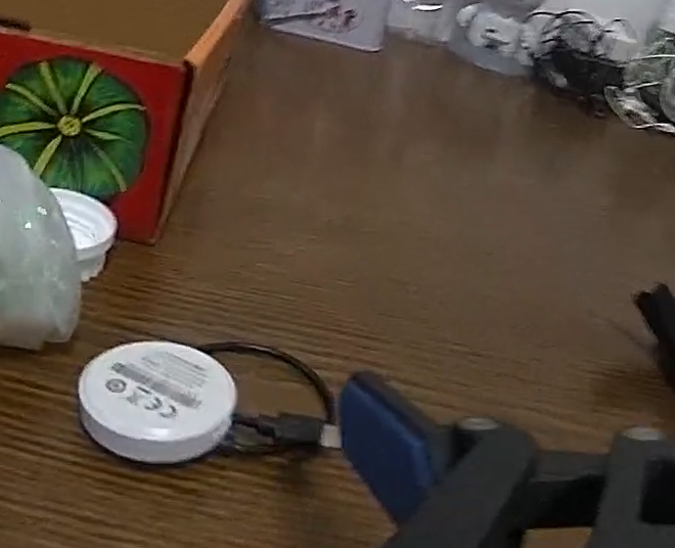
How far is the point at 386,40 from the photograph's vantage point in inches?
26.44

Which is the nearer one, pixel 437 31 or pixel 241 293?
pixel 241 293

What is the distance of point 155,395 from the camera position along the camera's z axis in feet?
0.614

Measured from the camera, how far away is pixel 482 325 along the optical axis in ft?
0.964

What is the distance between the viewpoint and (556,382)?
0.275 m

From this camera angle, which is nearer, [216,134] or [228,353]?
[228,353]

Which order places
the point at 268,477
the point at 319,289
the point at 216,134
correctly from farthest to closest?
the point at 216,134 → the point at 319,289 → the point at 268,477

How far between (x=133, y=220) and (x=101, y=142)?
0.032 metres

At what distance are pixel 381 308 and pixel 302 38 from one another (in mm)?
373

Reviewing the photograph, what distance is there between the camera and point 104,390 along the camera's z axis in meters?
0.186

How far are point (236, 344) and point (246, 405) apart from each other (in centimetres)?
2.5

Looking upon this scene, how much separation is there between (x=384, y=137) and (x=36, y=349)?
0.284m

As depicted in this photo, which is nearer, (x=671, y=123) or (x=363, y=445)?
(x=363, y=445)

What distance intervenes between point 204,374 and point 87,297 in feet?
0.206

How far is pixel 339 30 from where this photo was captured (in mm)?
604

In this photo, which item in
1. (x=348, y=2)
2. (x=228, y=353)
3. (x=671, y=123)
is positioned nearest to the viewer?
(x=228, y=353)

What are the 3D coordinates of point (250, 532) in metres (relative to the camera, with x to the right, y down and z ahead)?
(-0.019, 0.064, 0.180)

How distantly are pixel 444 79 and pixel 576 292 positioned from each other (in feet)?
1.008

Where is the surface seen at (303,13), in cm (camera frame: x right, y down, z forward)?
(-2.3, -21.0, 59.4)

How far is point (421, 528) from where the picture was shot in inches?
3.00

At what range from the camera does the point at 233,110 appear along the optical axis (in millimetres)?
417

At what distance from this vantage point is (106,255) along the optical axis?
25.8 cm

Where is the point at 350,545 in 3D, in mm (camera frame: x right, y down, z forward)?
(6, 69, 185)
